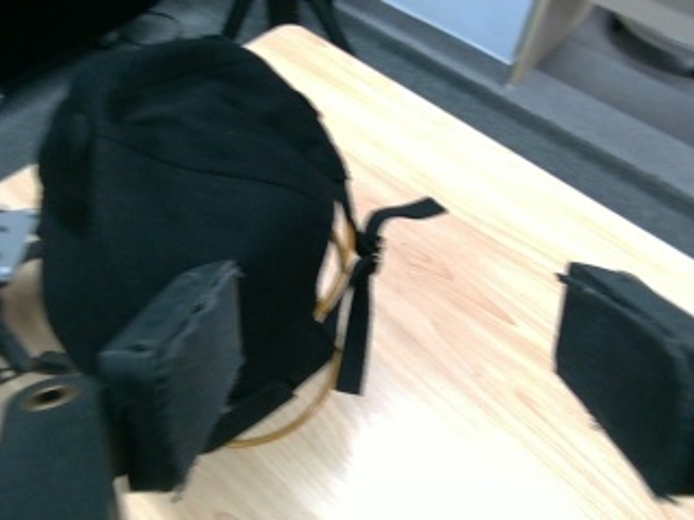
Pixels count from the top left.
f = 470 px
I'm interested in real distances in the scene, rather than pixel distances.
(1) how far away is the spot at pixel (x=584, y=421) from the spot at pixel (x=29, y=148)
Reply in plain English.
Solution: Roughly 1560 mm in a straight line.
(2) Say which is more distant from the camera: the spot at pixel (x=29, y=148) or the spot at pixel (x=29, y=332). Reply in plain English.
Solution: That would be the spot at pixel (x=29, y=148).
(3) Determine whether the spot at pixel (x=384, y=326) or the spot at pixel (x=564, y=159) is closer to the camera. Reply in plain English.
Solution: The spot at pixel (x=384, y=326) is in front.
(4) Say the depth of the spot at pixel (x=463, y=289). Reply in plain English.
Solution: Maybe 443 mm.
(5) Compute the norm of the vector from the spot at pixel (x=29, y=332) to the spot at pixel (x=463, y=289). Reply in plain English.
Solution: About 382 mm apart.
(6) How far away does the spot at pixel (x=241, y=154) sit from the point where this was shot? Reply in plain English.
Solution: 196 mm or so.
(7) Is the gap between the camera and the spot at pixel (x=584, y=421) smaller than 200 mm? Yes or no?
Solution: no
